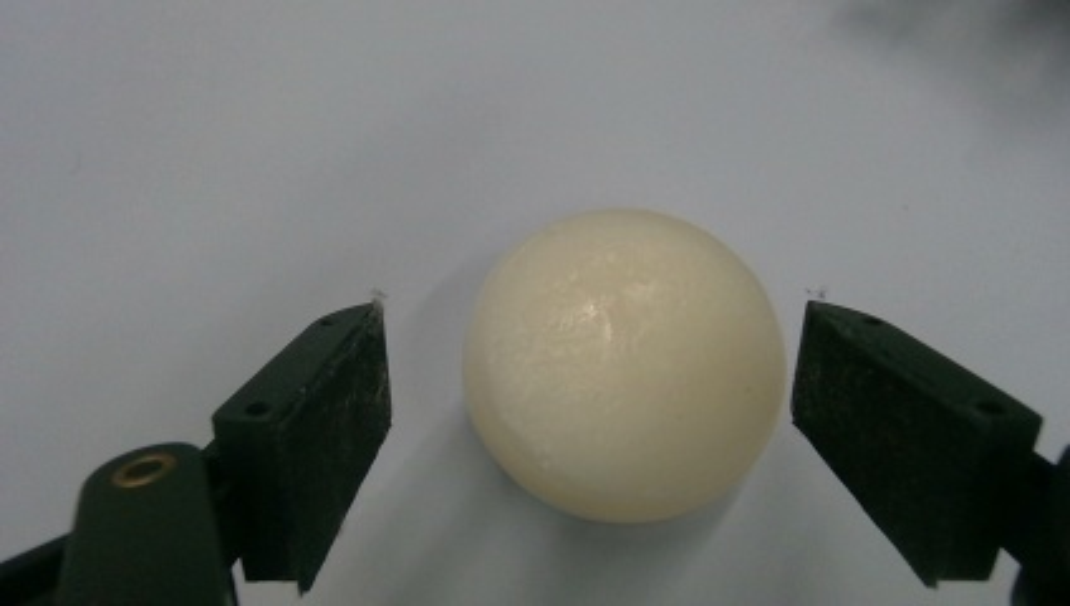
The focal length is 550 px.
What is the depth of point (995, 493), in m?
0.063
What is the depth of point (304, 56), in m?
0.187
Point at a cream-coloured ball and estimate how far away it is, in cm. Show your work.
Position in the image: (627, 344)
Edges: (465, 366), (783, 366)
Span in the image = 783 - 465 = 318 px
Actual span ≈ 6.1 cm
Distance = focal length * actual span / span in the image = 550 * 6.1 / 318 = 10.6 cm
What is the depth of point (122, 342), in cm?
14.4
